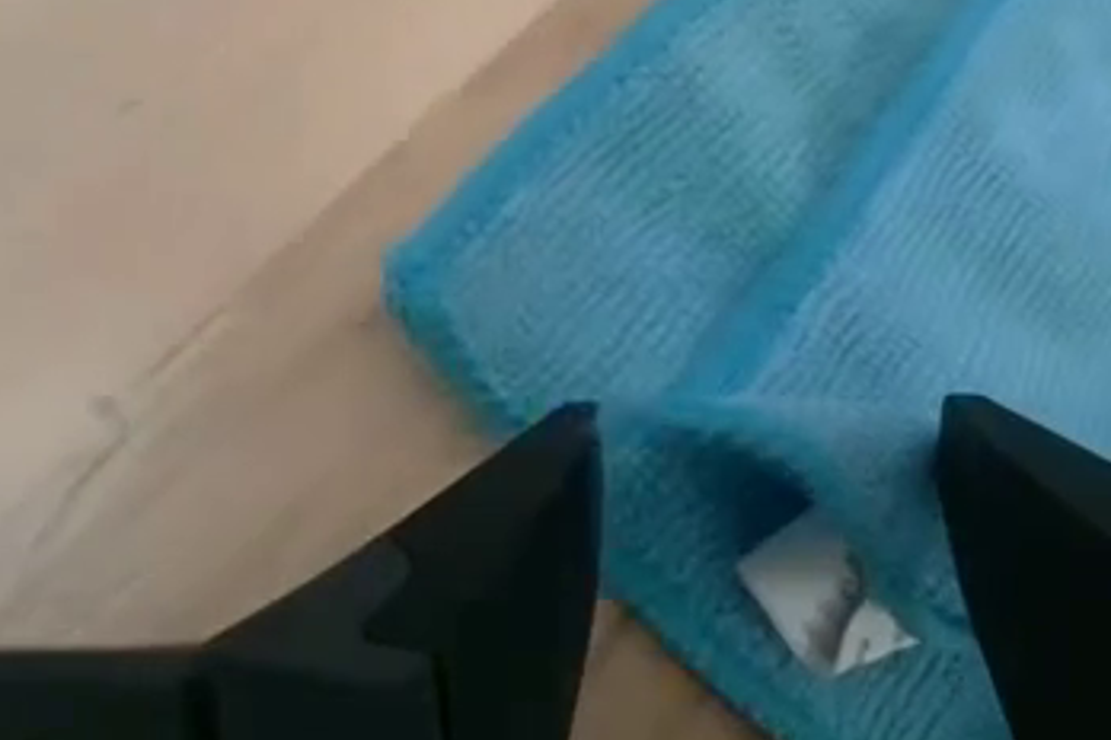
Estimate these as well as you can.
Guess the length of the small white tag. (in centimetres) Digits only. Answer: 1.8
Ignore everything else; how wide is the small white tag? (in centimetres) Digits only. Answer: 1.1
